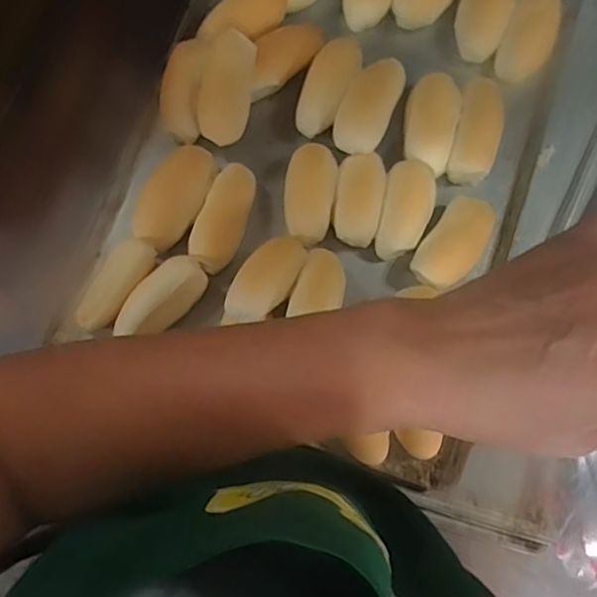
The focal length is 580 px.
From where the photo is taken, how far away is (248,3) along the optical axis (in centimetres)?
47.9

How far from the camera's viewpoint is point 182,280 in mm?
440

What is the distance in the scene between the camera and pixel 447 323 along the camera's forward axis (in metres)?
0.22

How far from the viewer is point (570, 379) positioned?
192mm

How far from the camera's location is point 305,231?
46.6 centimetres

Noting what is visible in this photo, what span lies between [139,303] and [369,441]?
0.653 ft

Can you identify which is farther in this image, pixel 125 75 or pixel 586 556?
pixel 125 75

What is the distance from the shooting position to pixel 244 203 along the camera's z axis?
1.527 ft

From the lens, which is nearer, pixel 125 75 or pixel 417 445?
pixel 417 445

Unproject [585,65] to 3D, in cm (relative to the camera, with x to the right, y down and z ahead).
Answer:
(24.6, -19.9, 49.9)

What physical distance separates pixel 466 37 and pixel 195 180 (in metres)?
0.26

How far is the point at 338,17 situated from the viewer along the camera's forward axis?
19.85 inches

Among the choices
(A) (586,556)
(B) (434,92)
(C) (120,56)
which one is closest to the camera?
(A) (586,556)

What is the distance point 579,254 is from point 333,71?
30.8cm

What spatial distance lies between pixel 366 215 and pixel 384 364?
0.26 metres

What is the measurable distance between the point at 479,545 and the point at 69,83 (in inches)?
23.73

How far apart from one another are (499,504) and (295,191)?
0.950 feet

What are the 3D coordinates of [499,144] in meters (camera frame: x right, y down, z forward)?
(0.164, -0.126, 0.476)

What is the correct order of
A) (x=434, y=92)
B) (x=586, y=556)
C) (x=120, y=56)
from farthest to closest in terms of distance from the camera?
(x=120, y=56), (x=434, y=92), (x=586, y=556)

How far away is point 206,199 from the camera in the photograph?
0.46m

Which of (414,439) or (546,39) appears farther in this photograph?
(546,39)

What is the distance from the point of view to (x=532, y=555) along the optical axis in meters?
0.44

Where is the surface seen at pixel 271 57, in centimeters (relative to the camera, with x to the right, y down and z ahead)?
(-2.3, -20.1, 48.3)
